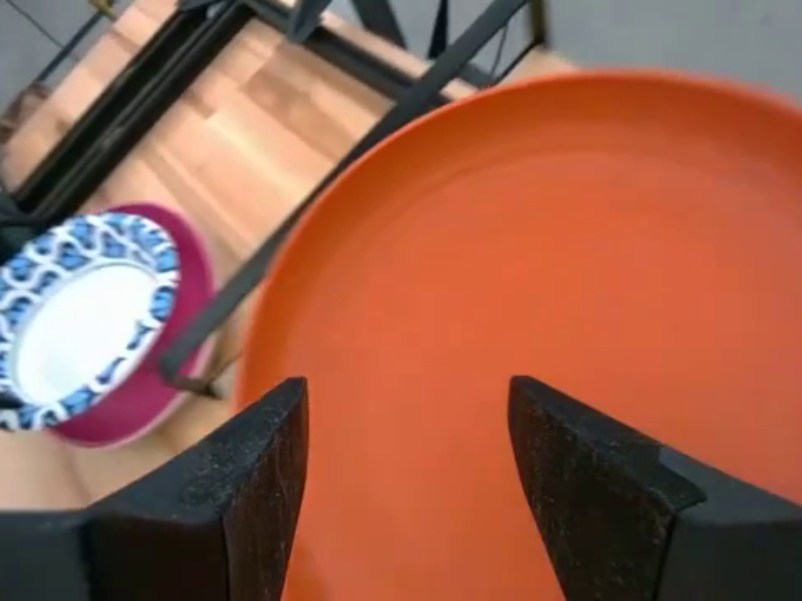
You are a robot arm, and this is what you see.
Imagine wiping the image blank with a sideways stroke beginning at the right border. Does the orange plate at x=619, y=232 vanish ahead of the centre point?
yes
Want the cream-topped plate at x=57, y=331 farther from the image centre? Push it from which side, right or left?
right
